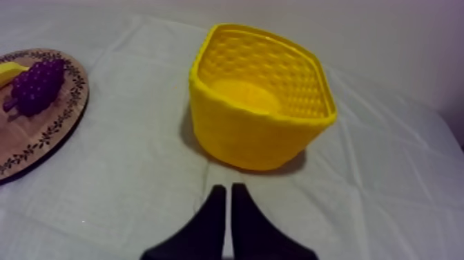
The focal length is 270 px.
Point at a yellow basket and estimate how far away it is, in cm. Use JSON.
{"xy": [281, 97], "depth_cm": 46.4}
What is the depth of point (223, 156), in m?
0.331
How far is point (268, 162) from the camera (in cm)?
33.0
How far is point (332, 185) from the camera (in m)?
0.366
